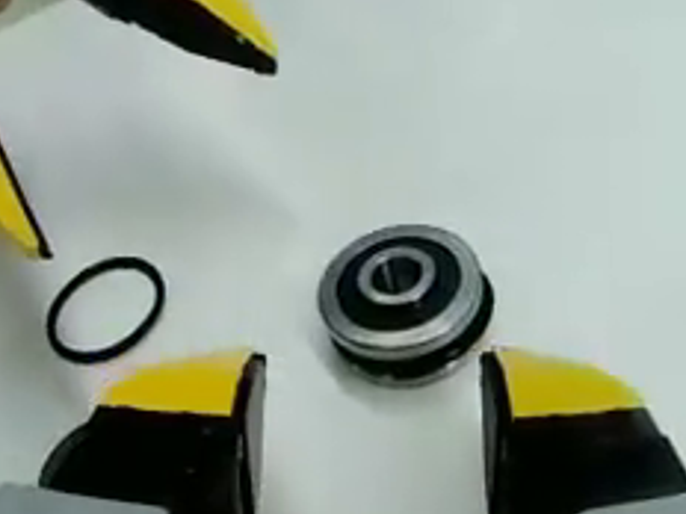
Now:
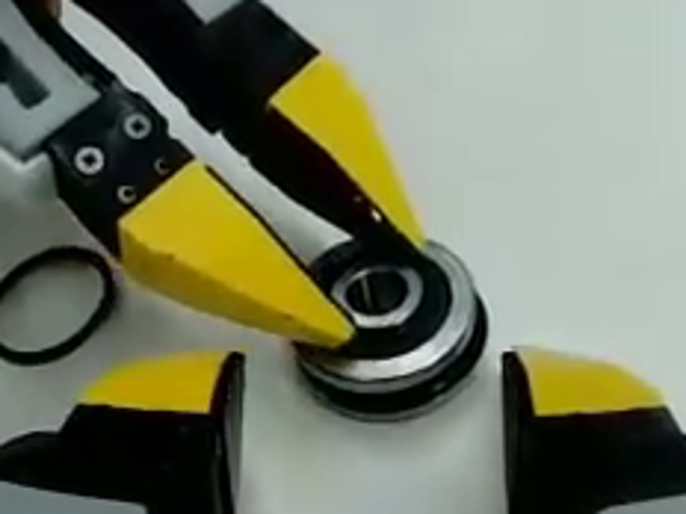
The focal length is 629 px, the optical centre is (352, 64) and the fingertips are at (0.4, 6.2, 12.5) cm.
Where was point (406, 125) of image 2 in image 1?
[415, 128]
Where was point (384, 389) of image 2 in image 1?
[402, 356]
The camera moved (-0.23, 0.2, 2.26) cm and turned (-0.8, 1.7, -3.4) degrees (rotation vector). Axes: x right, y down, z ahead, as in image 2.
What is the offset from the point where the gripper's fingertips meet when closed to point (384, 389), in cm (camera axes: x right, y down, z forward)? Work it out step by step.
Same point in image 1: (402, 356)
Lens distortion: too large to triangulate
Depth by eye ≈ 11.2 cm
Right of the camera ≈ 0.6 cm
Down from the camera ≈ 6.4 cm
Offset = (right, down, depth) - fingertips = (0.6, 6.4, 11.2) - (0.4, 6.2, 12.5) = (0.2, 0.2, -1.3) cm
Would the fingertips close on that exact spot? yes
